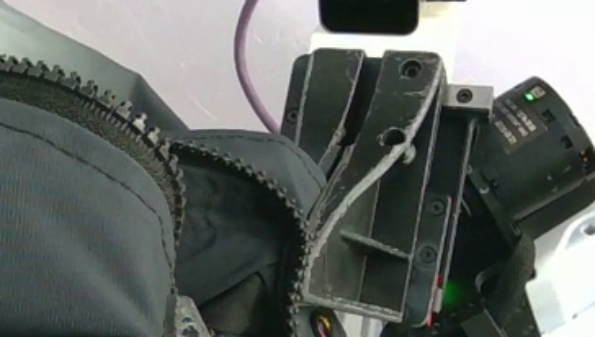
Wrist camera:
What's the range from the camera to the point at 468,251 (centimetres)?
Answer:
38.3 cm
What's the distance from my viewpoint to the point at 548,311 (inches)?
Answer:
15.8 in
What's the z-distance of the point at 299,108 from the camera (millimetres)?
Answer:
280 mm
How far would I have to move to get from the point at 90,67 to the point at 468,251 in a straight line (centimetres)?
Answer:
32.4 cm
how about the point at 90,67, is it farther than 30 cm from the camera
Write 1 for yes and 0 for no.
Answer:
1
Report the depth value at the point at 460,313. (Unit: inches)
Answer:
14.9 in
